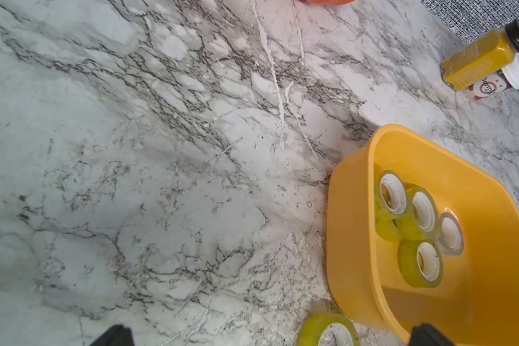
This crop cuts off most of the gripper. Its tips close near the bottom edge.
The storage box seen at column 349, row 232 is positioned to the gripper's right.
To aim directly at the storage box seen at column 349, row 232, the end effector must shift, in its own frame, down.
